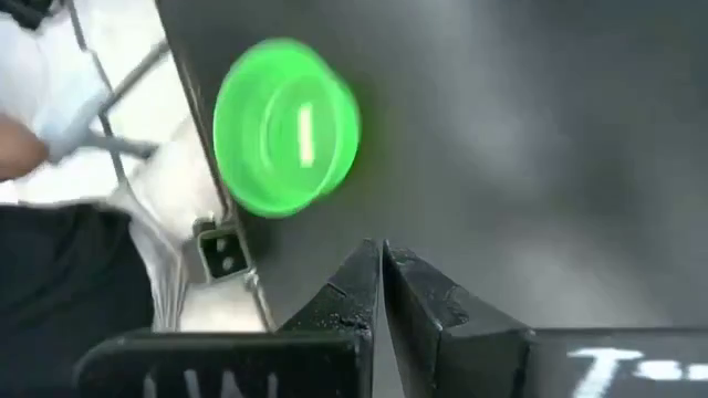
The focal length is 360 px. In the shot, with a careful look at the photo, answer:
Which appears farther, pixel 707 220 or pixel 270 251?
pixel 270 251

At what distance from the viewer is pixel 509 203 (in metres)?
0.220

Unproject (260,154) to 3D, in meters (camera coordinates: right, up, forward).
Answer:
(-0.074, 0.039, 0.296)

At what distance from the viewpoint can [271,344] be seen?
0.036 meters

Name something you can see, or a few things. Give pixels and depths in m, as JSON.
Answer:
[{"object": "green bowl", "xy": [285, 125], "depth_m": 0.296}]

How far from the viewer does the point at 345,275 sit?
8.0 centimetres

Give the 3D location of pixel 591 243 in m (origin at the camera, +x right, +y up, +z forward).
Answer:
(0.133, -0.024, 0.199)

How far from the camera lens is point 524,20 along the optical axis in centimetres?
20.8

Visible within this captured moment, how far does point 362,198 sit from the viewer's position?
0.274m

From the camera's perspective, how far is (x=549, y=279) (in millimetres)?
211

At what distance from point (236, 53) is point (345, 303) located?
12.84 inches

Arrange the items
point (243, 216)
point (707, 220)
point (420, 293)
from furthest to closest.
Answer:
point (243, 216)
point (707, 220)
point (420, 293)

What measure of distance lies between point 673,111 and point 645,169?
0.030 m

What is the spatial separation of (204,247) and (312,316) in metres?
0.257

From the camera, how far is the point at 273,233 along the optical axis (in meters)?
0.324

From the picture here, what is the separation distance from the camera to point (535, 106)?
0.683 feet

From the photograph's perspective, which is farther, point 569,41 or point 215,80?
point 215,80

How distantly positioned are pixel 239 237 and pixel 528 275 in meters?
0.232
